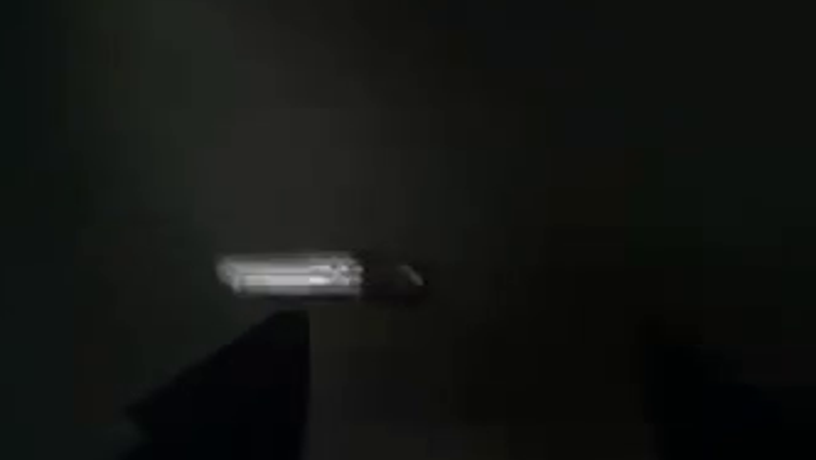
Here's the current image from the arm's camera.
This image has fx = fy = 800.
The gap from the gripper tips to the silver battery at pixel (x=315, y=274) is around eighty-two millimetres.
